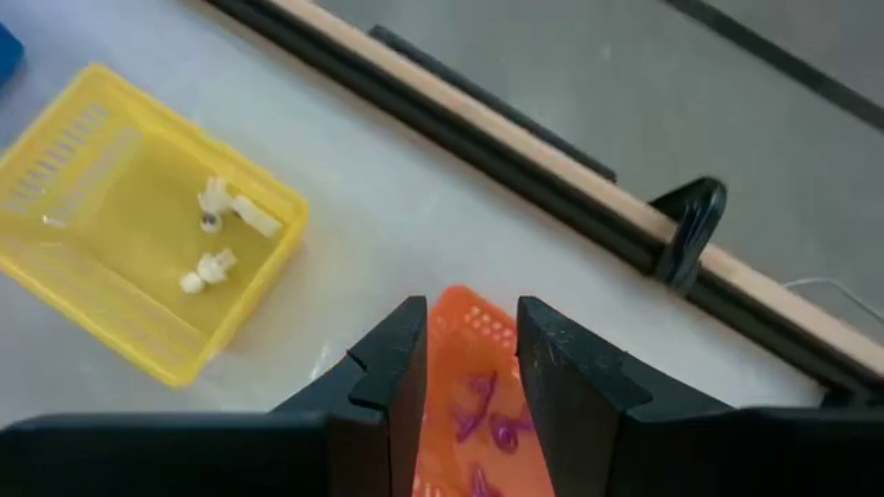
> In the camera on the hand, the yellow basket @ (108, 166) is how much up or down from the gripper center line? Roughly is fine.
up: 5 mm
> For this image, determine the depth of the yellow basket. Roughly is fine.
276 mm
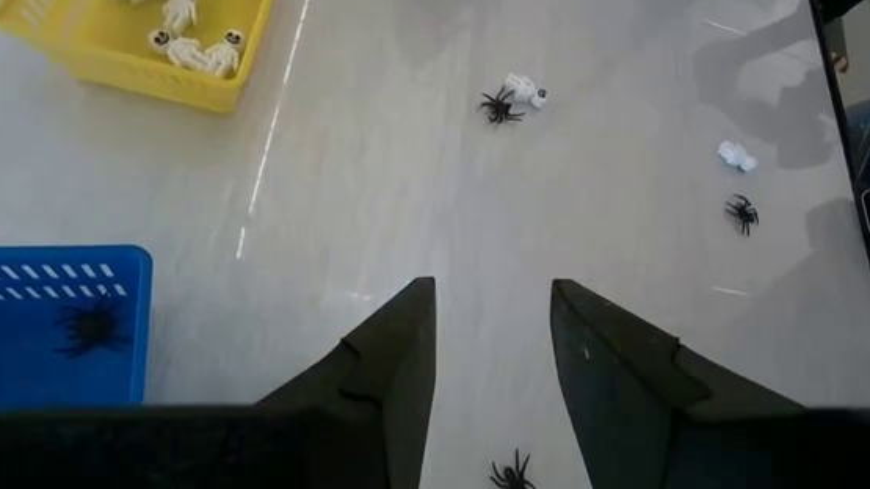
> In the camera on the hand, the yellow basket @ (88, 28) is how much up or down from the gripper center line? Roughly is fine.
up: 56 mm
> For this image, determine the depth of the blue basket @ (8, 284). Roughly is fine.
223 mm
